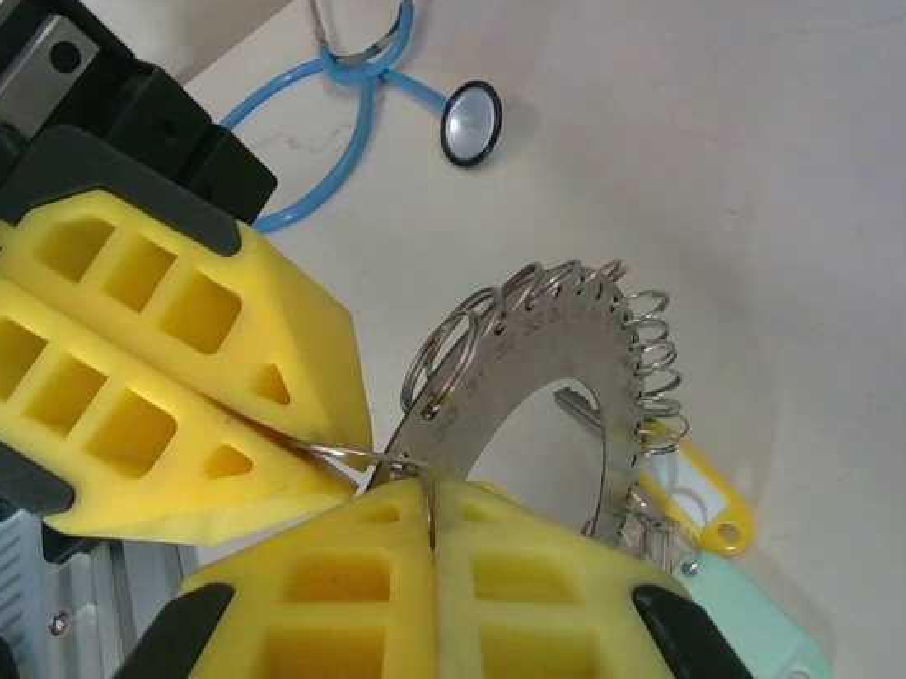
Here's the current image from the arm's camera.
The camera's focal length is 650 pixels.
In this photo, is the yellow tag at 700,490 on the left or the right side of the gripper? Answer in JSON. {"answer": "right"}
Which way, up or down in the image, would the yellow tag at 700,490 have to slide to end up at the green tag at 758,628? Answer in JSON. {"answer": "down"}
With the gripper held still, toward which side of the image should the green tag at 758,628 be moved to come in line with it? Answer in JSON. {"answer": "left"}
